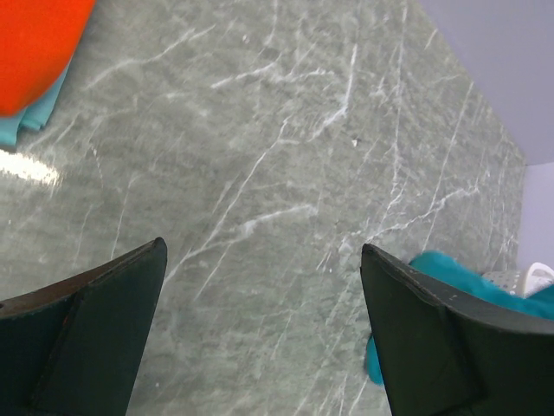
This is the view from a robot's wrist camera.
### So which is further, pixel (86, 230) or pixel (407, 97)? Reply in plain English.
Probably pixel (407, 97).

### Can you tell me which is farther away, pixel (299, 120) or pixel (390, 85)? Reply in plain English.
Pixel (390, 85) is farther.

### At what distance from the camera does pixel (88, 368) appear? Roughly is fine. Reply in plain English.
I'd estimate 9 cm.

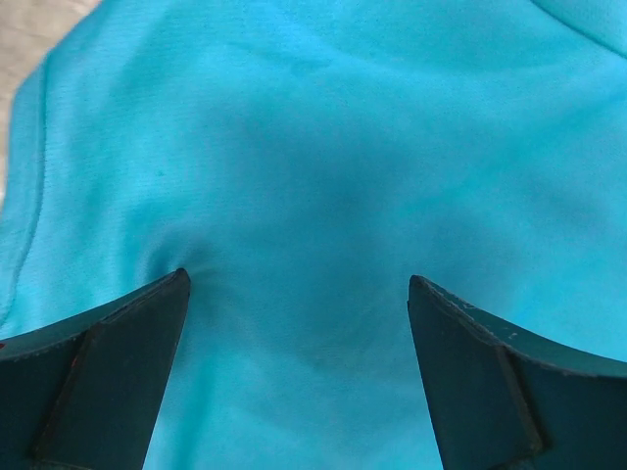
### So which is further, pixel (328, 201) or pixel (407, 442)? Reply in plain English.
Probably pixel (407, 442).

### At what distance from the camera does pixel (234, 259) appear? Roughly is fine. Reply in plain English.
I'd estimate 16 cm.

